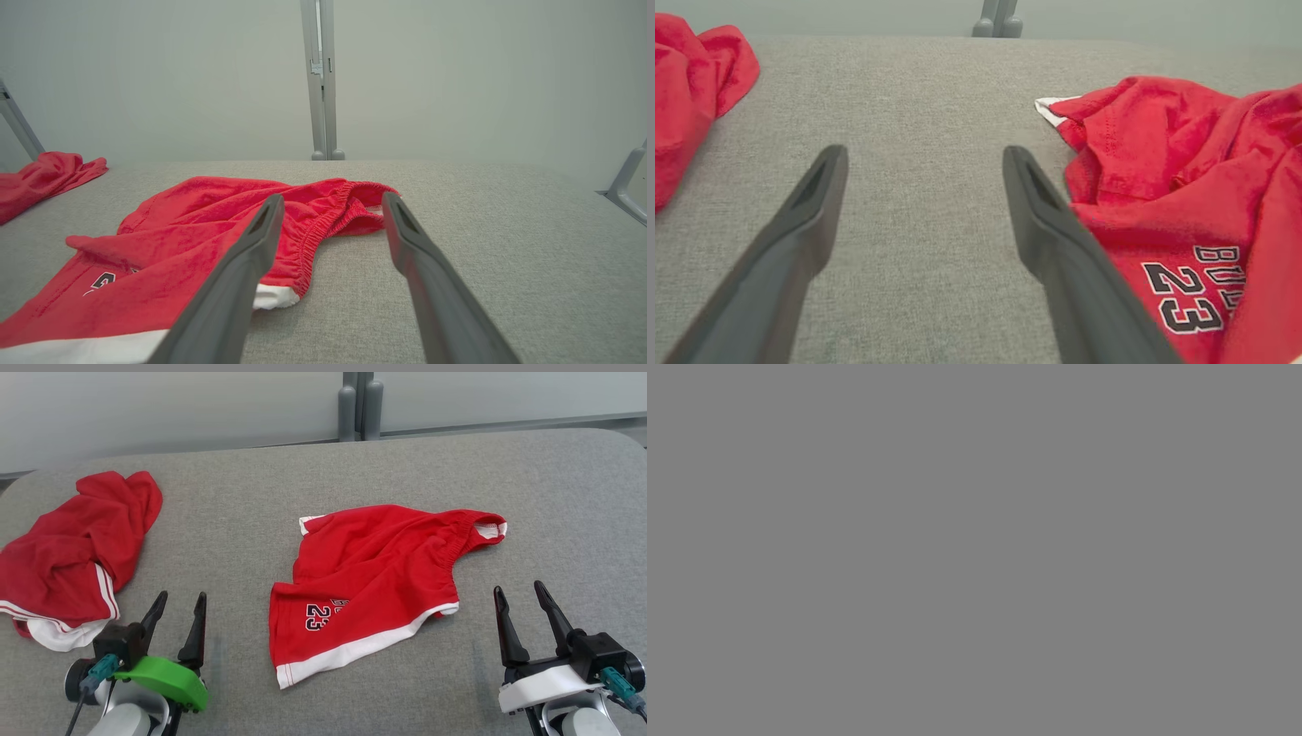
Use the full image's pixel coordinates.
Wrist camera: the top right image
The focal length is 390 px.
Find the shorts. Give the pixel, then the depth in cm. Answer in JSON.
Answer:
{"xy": [1242, 197], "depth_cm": 23.6}

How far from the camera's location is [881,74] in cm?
28.9

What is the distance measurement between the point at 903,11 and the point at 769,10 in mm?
214

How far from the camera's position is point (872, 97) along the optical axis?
26.5 centimetres

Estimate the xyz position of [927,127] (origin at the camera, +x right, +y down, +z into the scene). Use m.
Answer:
(-0.033, -0.036, 0.254)

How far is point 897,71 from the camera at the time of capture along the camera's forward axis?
0.975ft

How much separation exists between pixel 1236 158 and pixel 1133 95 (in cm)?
6.7

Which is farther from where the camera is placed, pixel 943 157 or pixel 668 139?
pixel 943 157

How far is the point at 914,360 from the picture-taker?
0.16 metres

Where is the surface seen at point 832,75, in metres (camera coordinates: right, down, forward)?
(-0.110, -0.081, 0.278)

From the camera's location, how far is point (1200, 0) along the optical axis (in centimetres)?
78.1

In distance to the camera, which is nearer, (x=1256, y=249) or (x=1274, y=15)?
(x=1256, y=249)

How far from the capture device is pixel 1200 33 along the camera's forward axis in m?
0.85

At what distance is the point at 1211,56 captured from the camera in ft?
1.31

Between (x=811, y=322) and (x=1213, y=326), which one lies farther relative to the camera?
(x=1213, y=326)

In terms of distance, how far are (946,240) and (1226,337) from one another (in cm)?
12.6

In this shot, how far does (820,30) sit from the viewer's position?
23.18 inches

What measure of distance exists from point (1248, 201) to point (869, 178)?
0.683 ft
